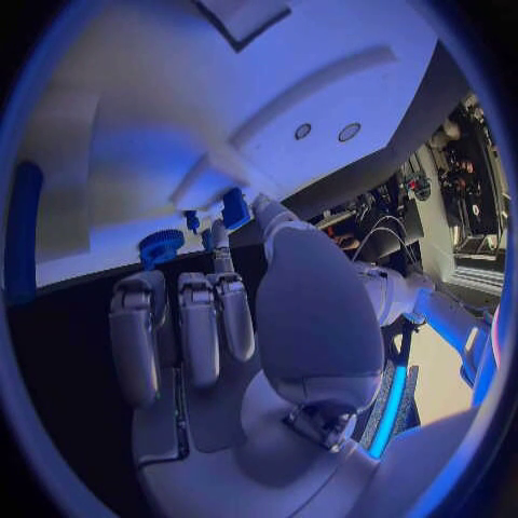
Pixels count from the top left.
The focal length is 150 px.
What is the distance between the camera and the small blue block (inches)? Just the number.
4.9

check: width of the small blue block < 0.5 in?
No.

